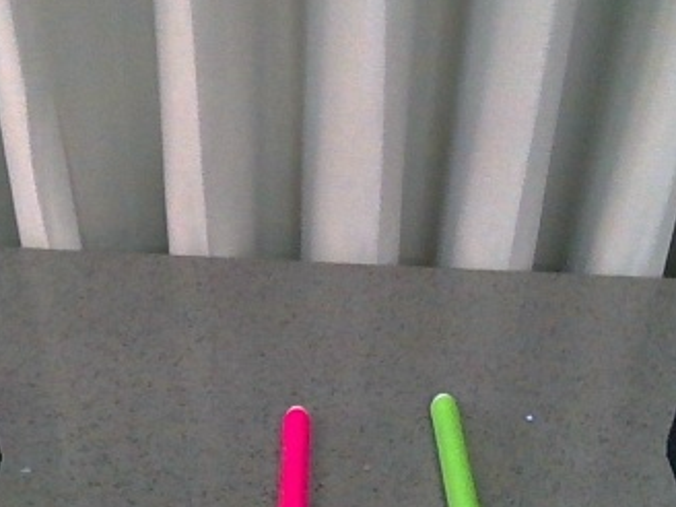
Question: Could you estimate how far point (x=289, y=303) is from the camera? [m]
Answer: Roughly 0.609 meters.

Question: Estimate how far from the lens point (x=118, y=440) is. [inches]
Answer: Roughly 18.5 inches.

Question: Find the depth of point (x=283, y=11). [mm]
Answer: Roughly 586 millimeters.

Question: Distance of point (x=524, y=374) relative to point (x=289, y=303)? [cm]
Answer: Roughly 17.2 centimeters.

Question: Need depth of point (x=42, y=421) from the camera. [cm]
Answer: Roughly 47.9 centimeters.

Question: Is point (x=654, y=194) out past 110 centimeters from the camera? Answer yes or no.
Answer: No.

